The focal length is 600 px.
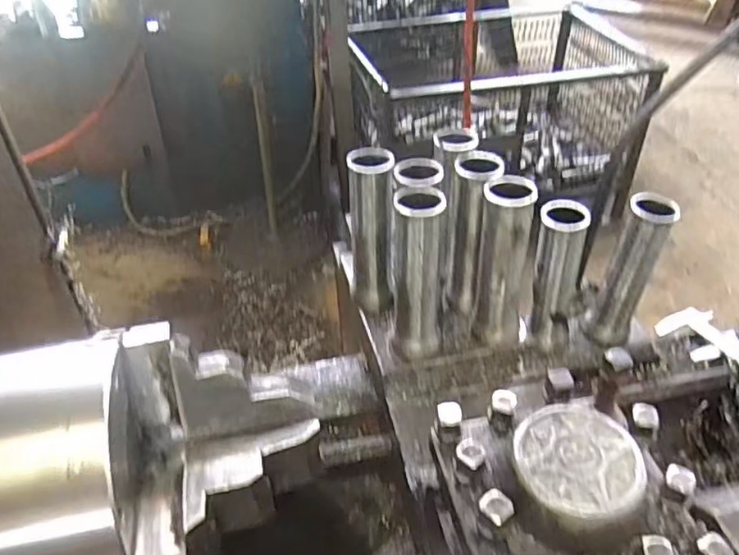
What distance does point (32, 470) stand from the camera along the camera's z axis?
397 millimetres

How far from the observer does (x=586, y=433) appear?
0.400m

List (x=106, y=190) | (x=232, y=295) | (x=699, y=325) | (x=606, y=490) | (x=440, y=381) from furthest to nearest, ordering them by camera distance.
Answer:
(x=106, y=190) → (x=232, y=295) → (x=699, y=325) → (x=440, y=381) → (x=606, y=490)

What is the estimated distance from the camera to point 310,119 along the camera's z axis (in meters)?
2.238

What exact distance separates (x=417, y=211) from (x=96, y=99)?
6.503ft

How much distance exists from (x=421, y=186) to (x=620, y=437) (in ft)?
1.006

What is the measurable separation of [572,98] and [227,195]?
4.659ft

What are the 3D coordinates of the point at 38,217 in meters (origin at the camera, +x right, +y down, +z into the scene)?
(-0.459, -0.084, 0.834)

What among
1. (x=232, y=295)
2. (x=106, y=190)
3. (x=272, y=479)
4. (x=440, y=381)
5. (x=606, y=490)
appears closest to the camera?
(x=606, y=490)

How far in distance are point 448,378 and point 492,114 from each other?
1908 mm

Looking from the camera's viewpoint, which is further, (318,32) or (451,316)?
(318,32)

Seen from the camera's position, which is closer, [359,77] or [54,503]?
[54,503]

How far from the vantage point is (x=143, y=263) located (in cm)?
228.1

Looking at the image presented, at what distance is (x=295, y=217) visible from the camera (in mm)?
2325

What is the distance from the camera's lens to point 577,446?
15.46 inches

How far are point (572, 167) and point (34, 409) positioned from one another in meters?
2.317

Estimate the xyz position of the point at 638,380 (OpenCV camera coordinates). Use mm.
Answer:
(330, 126, 739)

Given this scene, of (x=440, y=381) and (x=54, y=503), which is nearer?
(x=54, y=503)

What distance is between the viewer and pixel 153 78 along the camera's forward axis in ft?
7.185

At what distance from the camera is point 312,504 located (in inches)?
35.10

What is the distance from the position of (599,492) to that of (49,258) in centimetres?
76.7

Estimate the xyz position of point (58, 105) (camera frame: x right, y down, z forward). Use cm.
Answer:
(-111.1, -61.4, 214.7)

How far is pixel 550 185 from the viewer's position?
7.355 ft
